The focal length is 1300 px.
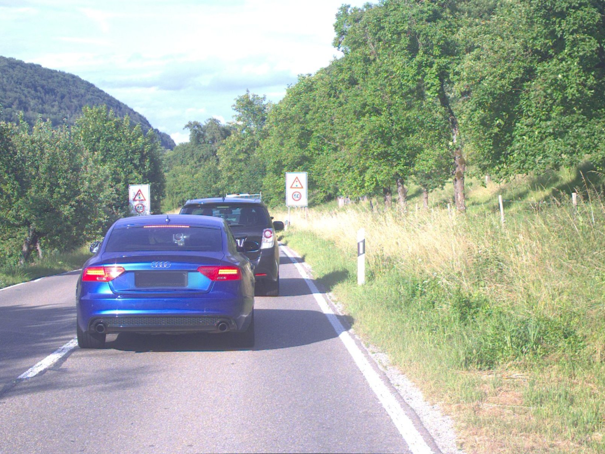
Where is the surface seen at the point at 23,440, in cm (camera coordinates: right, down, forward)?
(-180, 137, 833)

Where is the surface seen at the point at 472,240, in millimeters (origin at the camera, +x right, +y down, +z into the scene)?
(3003, 230, 22995)

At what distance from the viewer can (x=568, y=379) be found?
1105 cm

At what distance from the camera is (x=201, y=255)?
1273 centimetres

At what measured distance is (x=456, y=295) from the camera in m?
15.5

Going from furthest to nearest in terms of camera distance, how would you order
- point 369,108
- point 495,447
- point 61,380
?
point 369,108 → point 61,380 → point 495,447

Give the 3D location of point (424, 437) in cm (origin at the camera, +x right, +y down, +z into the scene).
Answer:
(81, 138, 856)

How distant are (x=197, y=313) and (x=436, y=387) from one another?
2.78 m

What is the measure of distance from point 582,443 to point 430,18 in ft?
93.5

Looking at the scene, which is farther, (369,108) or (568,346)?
(369,108)

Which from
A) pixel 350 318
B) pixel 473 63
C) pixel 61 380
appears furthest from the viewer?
pixel 473 63

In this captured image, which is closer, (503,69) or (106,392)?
(106,392)

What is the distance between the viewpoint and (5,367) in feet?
39.6

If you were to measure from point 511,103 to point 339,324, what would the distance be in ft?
54.1

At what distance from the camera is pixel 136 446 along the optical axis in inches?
319

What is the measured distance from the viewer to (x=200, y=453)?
7833mm

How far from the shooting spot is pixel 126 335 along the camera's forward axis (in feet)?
41.0

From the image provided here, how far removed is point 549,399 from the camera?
30.7 ft

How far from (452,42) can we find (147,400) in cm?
2596

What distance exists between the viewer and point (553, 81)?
31250 mm

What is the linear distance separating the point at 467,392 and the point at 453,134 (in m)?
27.1

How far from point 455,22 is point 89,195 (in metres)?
23.1

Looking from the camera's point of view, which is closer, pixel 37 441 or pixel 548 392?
pixel 37 441
